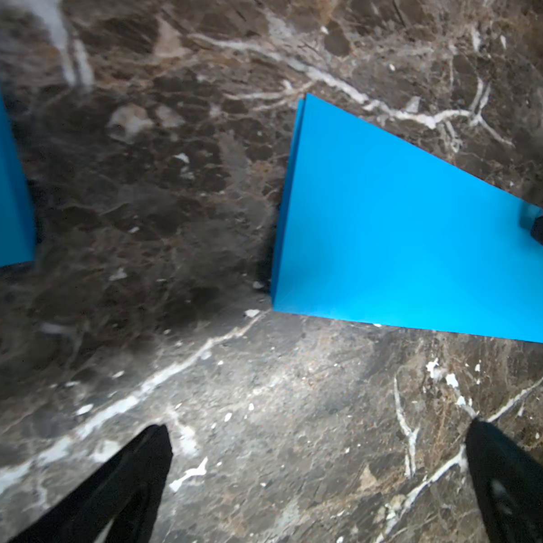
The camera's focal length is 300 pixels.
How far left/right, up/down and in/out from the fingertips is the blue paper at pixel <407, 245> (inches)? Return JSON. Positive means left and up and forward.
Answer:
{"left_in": -2.3, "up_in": 0.4, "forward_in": 4.4}
